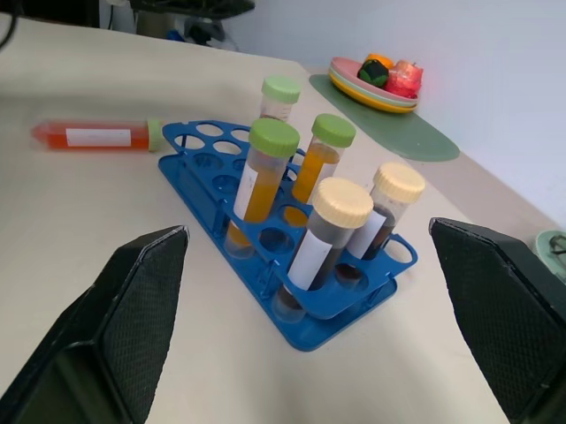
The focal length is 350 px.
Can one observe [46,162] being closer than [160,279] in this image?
No

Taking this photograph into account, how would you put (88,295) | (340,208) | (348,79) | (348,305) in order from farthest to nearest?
(348,79)
(348,305)
(340,208)
(88,295)

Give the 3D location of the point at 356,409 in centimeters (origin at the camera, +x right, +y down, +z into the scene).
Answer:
(5.2, 13.2, 22.8)

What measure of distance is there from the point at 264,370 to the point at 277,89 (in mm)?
224

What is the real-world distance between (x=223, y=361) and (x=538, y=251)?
41.6cm

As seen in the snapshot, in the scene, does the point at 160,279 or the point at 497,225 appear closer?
the point at 160,279

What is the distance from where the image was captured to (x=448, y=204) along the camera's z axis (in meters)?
0.492

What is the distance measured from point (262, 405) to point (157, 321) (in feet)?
0.543

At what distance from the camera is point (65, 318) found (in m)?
0.060

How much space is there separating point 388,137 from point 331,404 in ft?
1.619

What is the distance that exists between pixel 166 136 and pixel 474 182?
1.655 ft

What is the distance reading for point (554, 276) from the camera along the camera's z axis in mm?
66

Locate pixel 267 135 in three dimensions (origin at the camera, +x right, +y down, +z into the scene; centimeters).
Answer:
(-0.7, -4.8, 22.4)

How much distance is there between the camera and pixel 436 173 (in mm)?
562

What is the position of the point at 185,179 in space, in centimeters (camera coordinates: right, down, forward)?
(-9.0, -3.0, 33.8)

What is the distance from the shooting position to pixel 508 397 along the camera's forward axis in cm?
6.8

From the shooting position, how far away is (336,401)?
22.8 cm

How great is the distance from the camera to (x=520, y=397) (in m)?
0.065

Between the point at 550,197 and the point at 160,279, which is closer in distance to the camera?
the point at 160,279

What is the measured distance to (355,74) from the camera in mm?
752

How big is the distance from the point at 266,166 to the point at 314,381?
149mm

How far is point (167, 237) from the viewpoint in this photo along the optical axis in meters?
0.087

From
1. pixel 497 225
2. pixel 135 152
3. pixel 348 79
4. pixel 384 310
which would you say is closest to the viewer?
pixel 384 310
